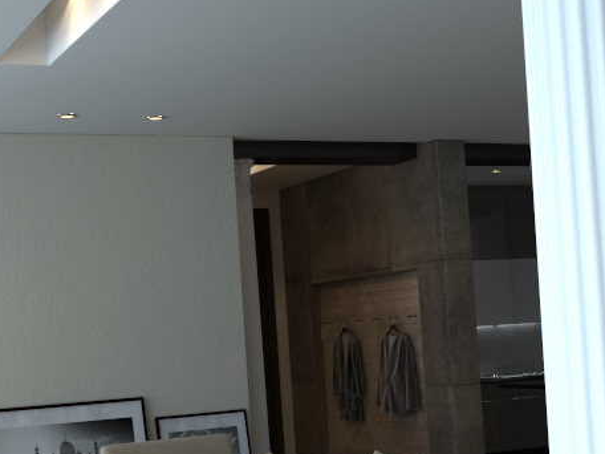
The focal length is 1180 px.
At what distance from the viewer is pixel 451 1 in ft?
18.2

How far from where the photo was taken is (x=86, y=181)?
323 inches

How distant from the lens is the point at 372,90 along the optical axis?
293 inches

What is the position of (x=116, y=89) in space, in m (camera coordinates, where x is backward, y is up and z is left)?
(-6.90, 0.80, 1.09)

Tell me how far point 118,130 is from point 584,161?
726cm

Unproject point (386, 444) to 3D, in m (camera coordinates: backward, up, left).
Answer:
(-10.50, -1.95, -0.76)

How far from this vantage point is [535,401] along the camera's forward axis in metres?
12.5

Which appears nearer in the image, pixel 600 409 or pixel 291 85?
pixel 600 409

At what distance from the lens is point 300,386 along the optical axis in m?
11.8

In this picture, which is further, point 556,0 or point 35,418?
point 35,418

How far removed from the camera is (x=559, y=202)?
1.15 m

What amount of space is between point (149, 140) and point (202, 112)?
831 millimetres

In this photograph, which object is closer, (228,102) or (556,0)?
(556,0)

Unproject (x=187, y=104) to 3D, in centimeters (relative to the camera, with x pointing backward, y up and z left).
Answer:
(-746, 77, 72)

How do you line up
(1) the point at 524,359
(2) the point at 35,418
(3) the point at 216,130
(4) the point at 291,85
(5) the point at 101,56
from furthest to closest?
(1) the point at 524,359 > (3) the point at 216,130 > (2) the point at 35,418 > (4) the point at 291,85 > (5) the point at 101,56

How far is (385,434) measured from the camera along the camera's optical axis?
414 inches

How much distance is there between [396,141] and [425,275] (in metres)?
1.13

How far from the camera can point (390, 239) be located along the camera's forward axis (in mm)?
10190

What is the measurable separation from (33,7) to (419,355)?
5676 mm

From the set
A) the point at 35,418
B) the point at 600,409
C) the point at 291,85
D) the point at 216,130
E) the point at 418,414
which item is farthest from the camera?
the point at 418,414

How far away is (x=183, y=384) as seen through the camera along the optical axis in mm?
8359

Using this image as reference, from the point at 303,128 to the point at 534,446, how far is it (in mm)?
5464

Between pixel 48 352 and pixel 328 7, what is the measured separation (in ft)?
11.8
